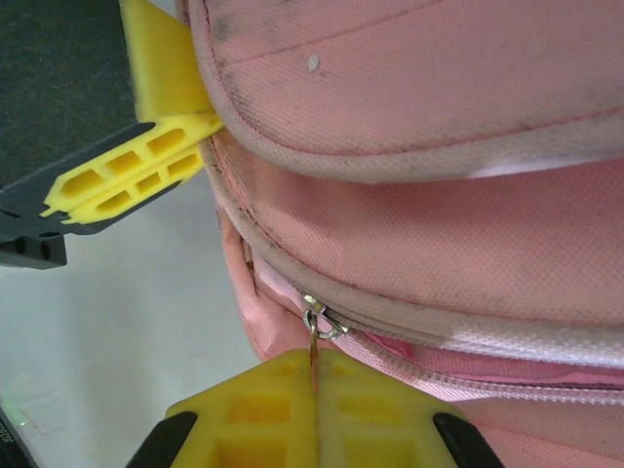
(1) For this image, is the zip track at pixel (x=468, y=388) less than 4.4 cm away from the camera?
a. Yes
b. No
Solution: b
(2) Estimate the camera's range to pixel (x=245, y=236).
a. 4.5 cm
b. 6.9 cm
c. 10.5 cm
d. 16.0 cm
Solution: c
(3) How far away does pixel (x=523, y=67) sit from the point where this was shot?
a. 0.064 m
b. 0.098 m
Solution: a
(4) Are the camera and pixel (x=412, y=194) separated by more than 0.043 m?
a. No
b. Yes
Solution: b
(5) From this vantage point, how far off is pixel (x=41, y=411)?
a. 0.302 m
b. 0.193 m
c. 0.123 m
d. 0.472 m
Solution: a
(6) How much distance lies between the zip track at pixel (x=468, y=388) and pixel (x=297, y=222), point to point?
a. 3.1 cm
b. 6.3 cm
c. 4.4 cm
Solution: b
